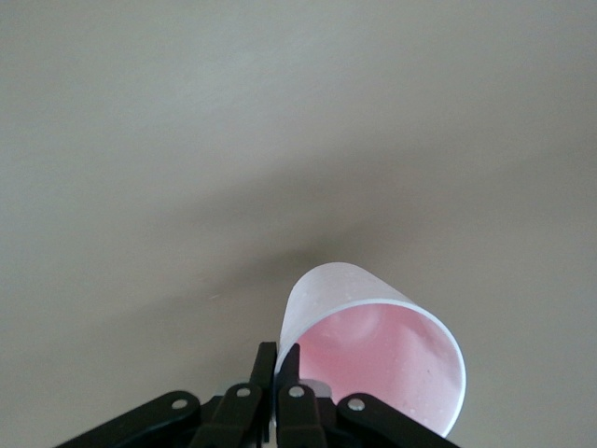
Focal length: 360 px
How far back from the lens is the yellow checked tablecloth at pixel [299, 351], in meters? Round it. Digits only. no yellow checked tablecloth in view
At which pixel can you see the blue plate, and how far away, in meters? not found
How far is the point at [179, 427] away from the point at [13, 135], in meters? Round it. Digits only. 0.32
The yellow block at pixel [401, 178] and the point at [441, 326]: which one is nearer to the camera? not in view
